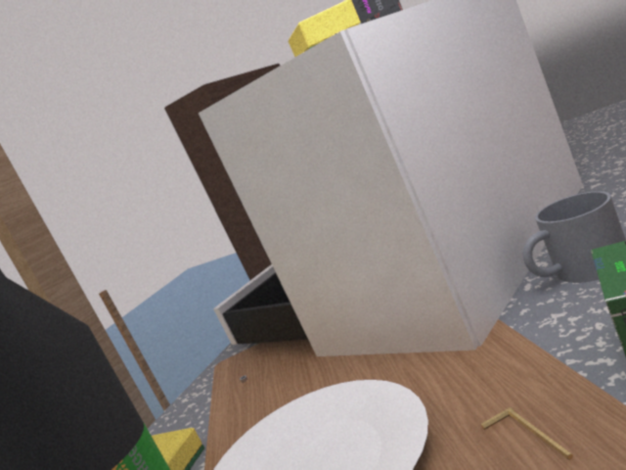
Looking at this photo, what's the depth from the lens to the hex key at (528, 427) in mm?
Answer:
451 millimeters
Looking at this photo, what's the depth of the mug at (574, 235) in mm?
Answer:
622 millimeters
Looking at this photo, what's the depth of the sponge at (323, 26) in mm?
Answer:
605 millimeters
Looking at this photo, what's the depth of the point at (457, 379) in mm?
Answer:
563 millimeters
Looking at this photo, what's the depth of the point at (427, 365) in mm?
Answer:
611 millimeters
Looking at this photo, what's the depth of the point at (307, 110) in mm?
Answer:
589 millimeters
